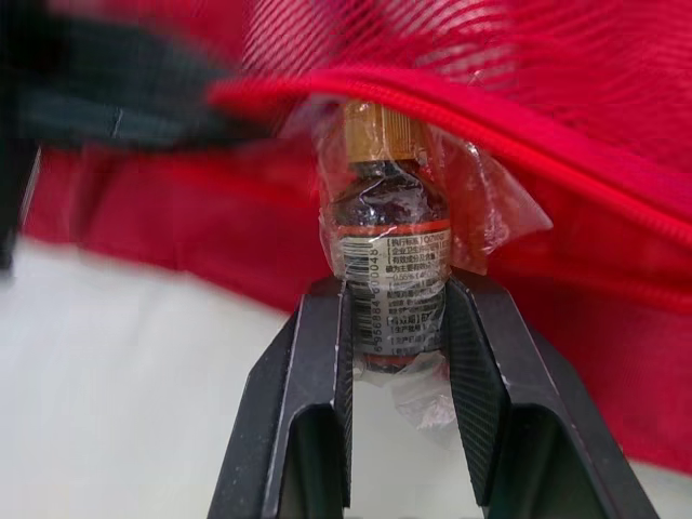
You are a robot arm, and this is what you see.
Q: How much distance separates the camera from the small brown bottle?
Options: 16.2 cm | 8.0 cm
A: 8.0 cm
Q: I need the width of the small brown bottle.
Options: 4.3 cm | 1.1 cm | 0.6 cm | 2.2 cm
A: 2.2 cm
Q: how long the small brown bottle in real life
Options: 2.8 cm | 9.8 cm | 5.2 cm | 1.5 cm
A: 5.2 cm
